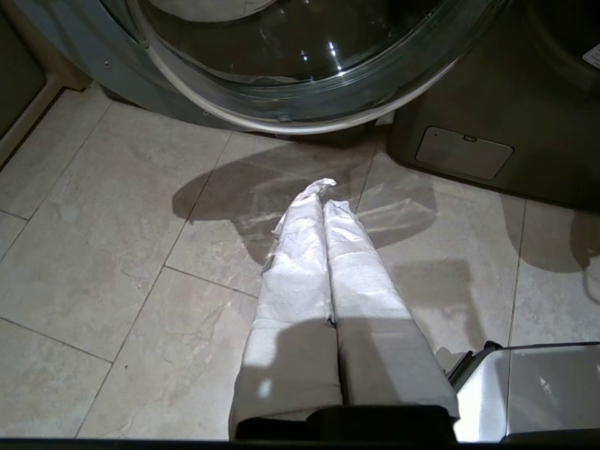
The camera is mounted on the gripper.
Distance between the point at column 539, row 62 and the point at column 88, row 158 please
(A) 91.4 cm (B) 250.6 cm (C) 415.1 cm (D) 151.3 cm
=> A
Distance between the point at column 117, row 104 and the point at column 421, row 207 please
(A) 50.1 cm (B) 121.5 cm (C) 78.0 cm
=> C
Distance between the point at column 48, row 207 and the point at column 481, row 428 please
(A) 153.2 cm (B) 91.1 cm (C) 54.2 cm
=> B
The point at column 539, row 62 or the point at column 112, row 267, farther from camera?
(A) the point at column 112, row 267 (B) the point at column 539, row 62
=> A
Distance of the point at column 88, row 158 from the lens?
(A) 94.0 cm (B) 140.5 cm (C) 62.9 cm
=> A
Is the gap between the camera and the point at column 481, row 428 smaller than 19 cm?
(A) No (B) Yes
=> A
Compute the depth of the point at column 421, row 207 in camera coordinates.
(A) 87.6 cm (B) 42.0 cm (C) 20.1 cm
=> A
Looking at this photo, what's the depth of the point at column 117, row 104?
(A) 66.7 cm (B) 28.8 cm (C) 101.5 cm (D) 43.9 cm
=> C
